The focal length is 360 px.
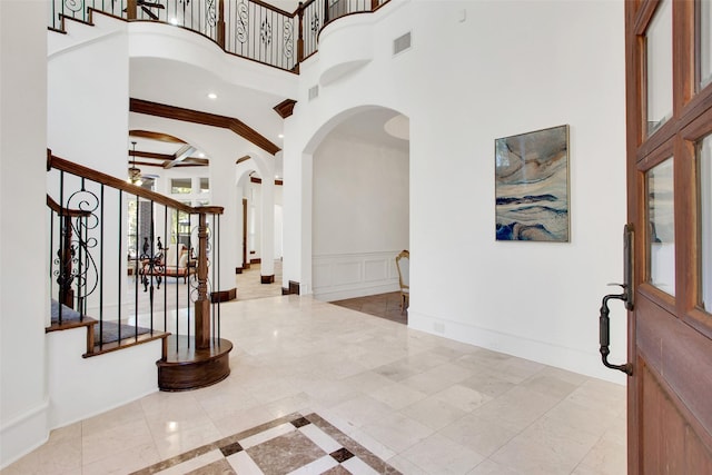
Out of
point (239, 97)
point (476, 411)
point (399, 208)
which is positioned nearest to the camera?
point (476, 411)

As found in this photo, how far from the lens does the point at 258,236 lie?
13422mm

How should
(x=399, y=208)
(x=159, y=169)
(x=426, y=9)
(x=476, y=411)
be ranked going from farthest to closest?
1. (x=159, y=169)
2. (x=399, y=208)
3. (x=426, y=9)
4. (x=476, y=411)

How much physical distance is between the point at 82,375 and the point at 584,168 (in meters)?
4.07

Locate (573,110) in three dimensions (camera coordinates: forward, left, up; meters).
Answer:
(3.12, -1.89, 1.10)

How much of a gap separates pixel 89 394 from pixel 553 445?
9.54 feet

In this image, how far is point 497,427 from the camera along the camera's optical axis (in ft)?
7.43

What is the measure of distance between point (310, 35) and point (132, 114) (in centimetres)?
355

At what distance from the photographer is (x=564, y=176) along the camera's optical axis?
3.15 meters

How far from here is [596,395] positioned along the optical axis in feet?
8.91

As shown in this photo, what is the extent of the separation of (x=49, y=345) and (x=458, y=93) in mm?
4192

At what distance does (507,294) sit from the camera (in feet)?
11.9

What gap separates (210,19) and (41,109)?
5084 mm

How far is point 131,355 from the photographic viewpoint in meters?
2.58

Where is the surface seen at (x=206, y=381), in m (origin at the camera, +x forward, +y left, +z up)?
(2.84, 1.18, -1.13)

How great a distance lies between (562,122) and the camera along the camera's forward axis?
3.19 metres

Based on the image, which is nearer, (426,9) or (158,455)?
(158,455)

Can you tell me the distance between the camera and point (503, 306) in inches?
145

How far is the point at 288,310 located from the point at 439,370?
291 centimetres

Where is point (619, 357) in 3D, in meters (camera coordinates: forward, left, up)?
(2.93, -2.15, -0.98)

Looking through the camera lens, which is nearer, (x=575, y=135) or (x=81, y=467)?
(x=81, y=467)

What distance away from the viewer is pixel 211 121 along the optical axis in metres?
6.67
